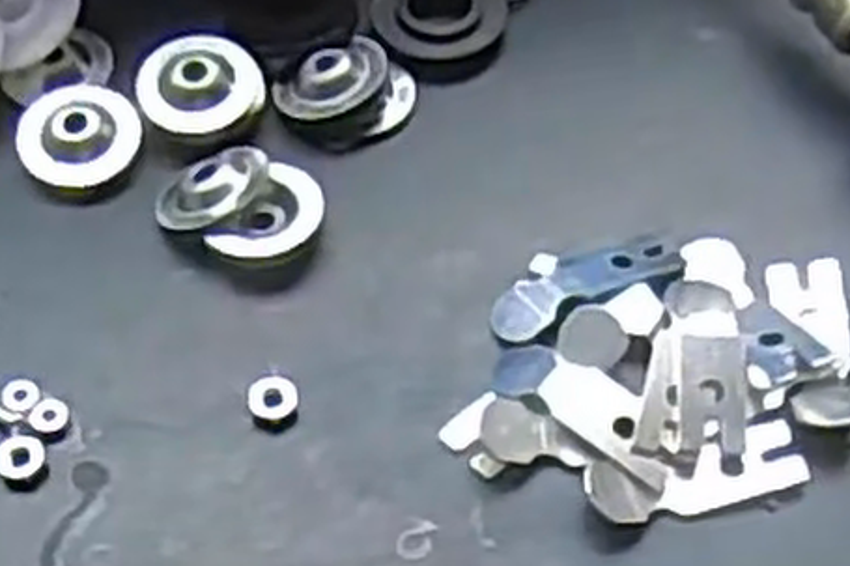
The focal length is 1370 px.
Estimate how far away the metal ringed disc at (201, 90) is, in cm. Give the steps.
Edges: (134, 90), (267, 90)
True size: about 4.4 cm
Apparent size = 267 - 134 = 133 px
Depth = focal length * true size / apparent size = 1370 * 4.4 / 133 = 45.3 cm
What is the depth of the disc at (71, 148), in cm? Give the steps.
Edges: (14, 141), (144, 141)
True size: about 4.3 cm
Apparent size = 144 - 14 = 130 px
Depth = focal length * true size / apparent size = 1370 * 4.3 / 130 = 45.3 cm
